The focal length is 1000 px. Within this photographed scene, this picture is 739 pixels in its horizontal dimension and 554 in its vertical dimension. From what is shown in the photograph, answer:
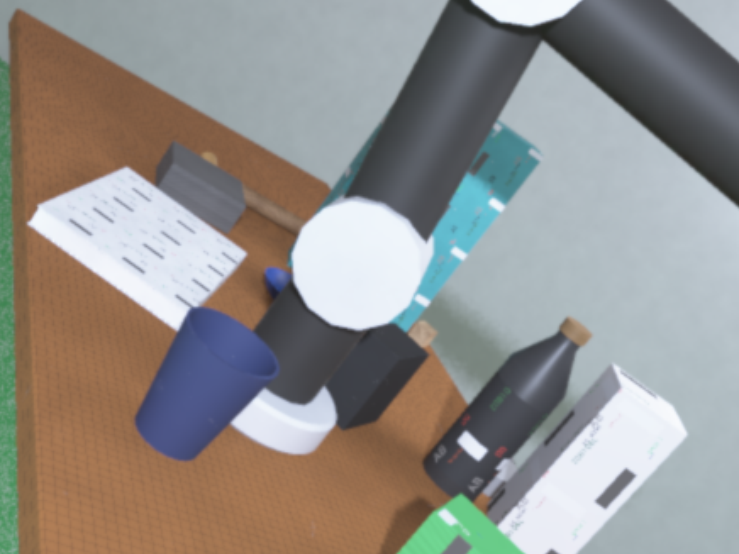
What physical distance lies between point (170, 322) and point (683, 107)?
1.562 ft

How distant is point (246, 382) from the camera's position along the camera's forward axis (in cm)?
70.3

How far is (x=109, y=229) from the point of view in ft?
3.139

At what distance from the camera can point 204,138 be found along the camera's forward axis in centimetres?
154.4

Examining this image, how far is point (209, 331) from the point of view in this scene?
762mm

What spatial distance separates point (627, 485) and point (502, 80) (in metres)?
0.406

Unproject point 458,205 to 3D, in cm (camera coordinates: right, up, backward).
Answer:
(11.0, 8.9, -126.2)

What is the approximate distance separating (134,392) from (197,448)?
8.0 cm

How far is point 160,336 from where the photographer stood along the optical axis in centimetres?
88.6

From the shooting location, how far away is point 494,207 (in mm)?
1265

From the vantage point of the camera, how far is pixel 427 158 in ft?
2.577

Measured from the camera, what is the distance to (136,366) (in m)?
0.812

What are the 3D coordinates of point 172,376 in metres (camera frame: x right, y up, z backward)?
(-0.142, -0.072, -0.711)

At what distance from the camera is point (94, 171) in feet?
3.687

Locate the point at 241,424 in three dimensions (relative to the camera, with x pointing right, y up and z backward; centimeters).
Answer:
(-10.6, -12.3, -82.5)
